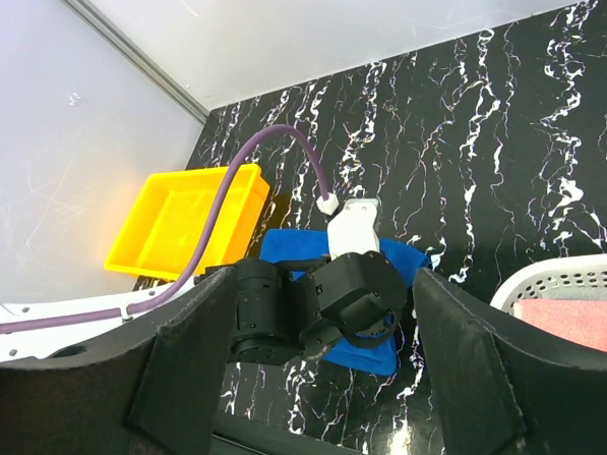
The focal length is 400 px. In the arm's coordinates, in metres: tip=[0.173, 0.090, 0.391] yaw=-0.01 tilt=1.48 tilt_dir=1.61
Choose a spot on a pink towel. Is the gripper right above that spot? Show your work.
Pink towel: pixel (593, 324)
Spot straight below the gripper: (509, 414)
Offset right in the image: about 0.097 m
Offset up in the image: about 0.048 m
Image right, in the arm's axes = (cos(yaw), sin(yaw)) = (cos(-0.01), sin(-0.01)) = (1.000, -0.010)
Image up, in the arm's axes = (-sin(yaw), cos(yaw)) = (0.010, 1.000)
Move = offset right * image right + offset up * image up = 0.097 * (1.000, -0.010) + 0.048 * (0.010, 1.000) = (0.097, 0.047) m
Target = tip + move = (0.173, 0.090) + (0.097, 0.047) = (0.270, 0.137) m
Distance to move = sqrt(0.097^2 + 0.047^2) = 0.108 m
Lined up (within 0.02 m)? 0.108 >= 0.02, so no
